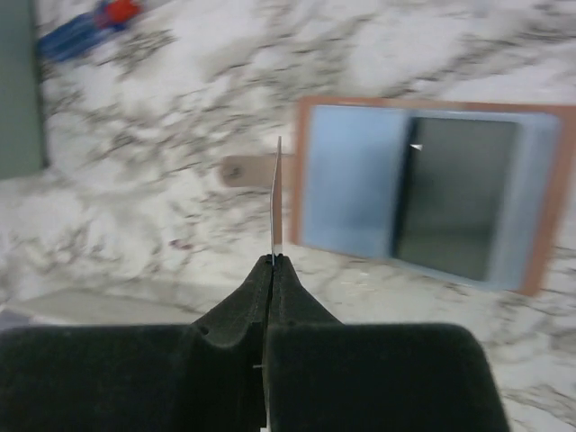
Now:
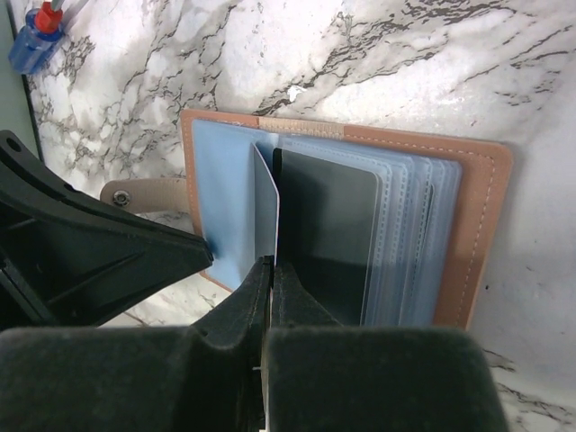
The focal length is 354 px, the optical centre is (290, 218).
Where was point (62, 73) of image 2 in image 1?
[111, 63]
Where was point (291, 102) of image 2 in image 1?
[415, 90]
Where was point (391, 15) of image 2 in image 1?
[508, 36]
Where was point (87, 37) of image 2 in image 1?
[165, 31]
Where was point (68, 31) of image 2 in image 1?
[134, 24]
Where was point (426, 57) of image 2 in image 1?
[531, 63]
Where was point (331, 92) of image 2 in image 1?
[454, 84]
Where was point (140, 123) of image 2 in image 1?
[229, 109]
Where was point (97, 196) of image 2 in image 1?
[140, 185]
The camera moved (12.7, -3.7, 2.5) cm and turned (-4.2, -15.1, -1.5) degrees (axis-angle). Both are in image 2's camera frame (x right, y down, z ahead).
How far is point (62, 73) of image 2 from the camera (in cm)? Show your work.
Same point in image 1: (111, 63)
Lens distortion: small
Corrected for the turn = (111, 63) rotated by (4.2, 15.1, 1.5) degrees = (217, 43)
Parallax in x = 217 − 62 = 155 px
Pixels from centre = 217 − 290 = -73 px
Depth = (focal length × move right − pixels from centre × move ahead) / parallax = (354 × 12.7 − (-73) × 2.5) / 155 = (4495.8 − (-182.5)) / 155 = 4678.3 / 155 = 30.2 cm
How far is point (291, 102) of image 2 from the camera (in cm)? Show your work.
Same point in image 1: (415, 90)
Lens distortion: small
Corrected for the turn = (415, 90) rotated by (4.2, 15.1, 1.5) degrees = (545, 43)
Parallax in x = 545 − 291 = 254 px
Pixels from centre = 545 − 290 = 255 px
Depth = (focal length × move right − pixels from centre × move ahead) / parallax = (354 × 12.7 − 255 × 2.5) / 254 = (4495.8 − 637.5) / 254 = 3858.3 / 254 = 15.2 cm
